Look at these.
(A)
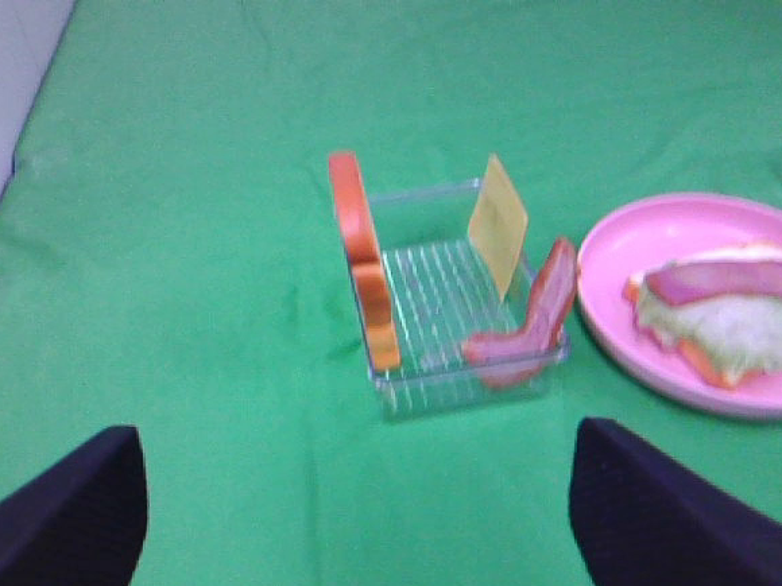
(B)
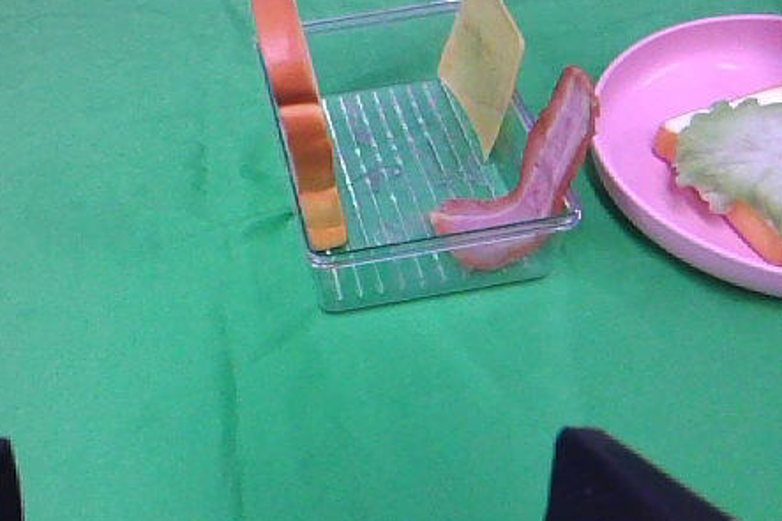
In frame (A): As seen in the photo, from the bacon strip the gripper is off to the left.
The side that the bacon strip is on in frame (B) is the right.
